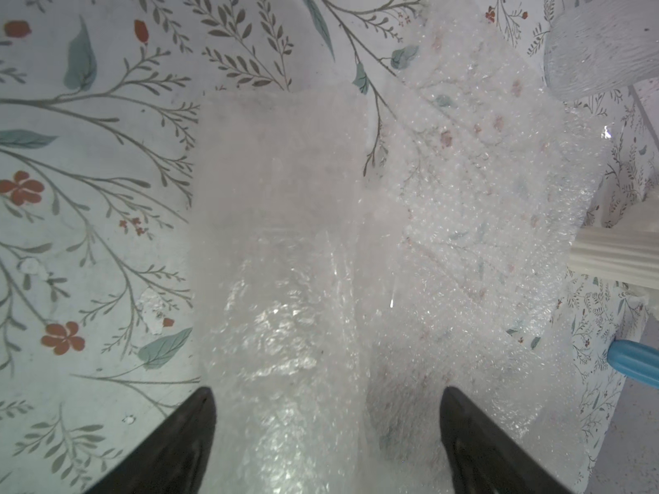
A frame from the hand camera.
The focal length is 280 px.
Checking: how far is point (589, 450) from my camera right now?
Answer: about 20.7 in
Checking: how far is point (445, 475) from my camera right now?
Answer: about 12.4 in
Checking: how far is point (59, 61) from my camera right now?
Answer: about 5.2 in
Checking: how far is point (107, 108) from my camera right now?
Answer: about 5.6 in
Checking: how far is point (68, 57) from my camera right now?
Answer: about 5.3 in
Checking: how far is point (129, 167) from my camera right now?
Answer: about 6.0 in
